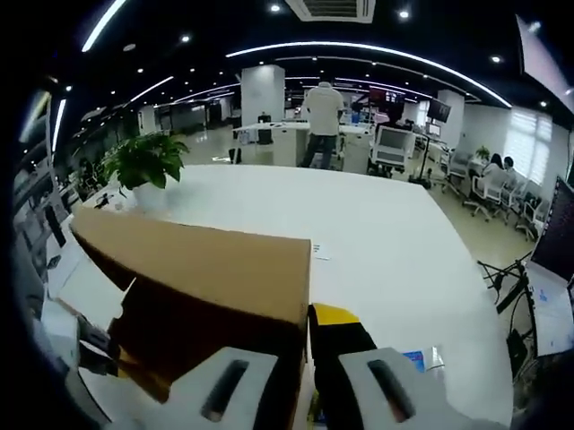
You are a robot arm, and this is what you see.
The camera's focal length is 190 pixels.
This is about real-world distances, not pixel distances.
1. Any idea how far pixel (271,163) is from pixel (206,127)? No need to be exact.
approximately 3.7 m
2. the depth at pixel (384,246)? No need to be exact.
approximately 0.5 m
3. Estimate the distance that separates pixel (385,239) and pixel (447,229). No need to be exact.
approximately 0.3 m
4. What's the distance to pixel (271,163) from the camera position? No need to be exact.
approximately 3.3 m
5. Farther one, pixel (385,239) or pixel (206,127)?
pixel (206,127)
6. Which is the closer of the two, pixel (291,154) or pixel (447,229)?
pixel (447,229)
